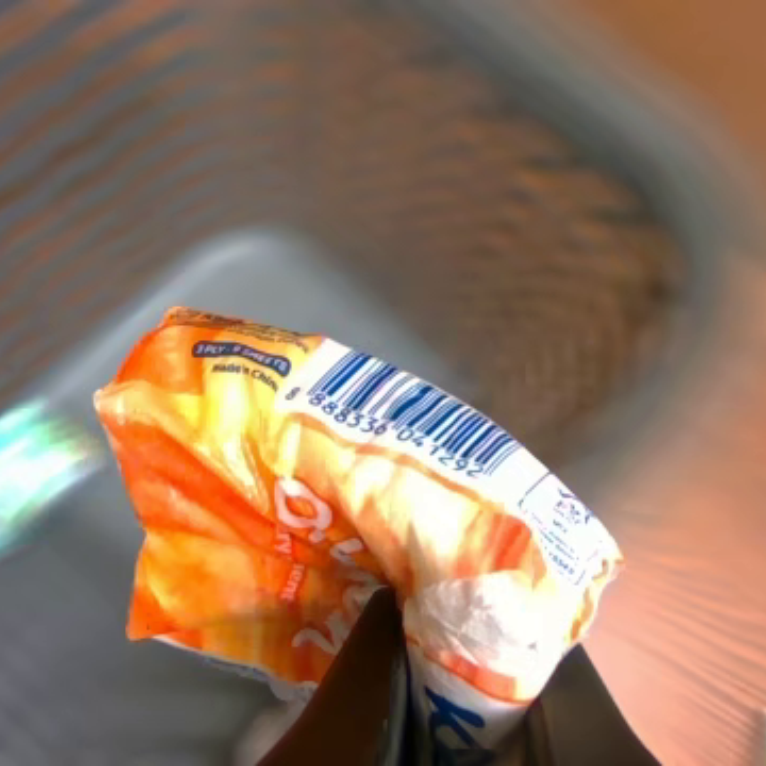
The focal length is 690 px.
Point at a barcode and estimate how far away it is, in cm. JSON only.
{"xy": [369, 390], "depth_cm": 8.7}
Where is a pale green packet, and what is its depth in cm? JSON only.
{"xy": [35, 454], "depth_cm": 38.4}
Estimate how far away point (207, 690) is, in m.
0.39
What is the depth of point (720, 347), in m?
0.57
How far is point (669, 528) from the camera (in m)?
0.51
